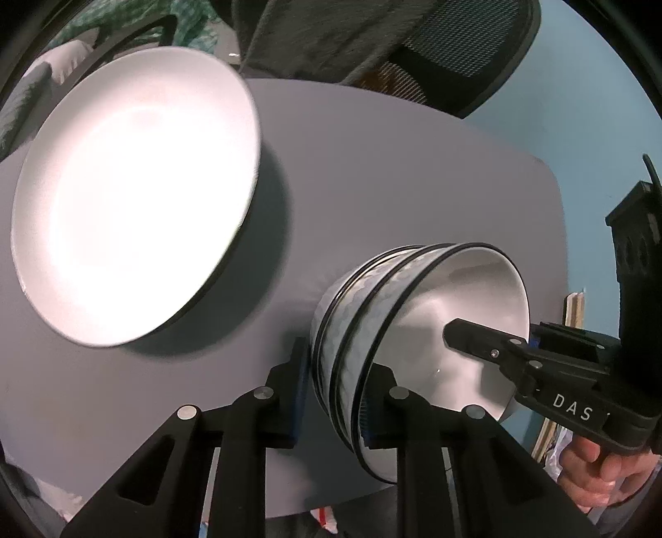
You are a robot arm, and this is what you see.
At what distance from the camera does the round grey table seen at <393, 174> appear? About 187mm
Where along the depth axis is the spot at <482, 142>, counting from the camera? About 223mm
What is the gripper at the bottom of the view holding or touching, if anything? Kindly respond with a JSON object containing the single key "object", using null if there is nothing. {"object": "stack of white bowls with dark rims"}
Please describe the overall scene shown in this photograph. A grey table with rounded corners holds a large white dish and a stack of white bowls with dark rims. Black gripper jaws extend over the bowls from the bottom of the view, and a second black gripper device marked "DAS" reaches in from the right. A dark mesh-backed chair stands beyond the table, near a light blue surface.
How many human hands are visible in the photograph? One hand.
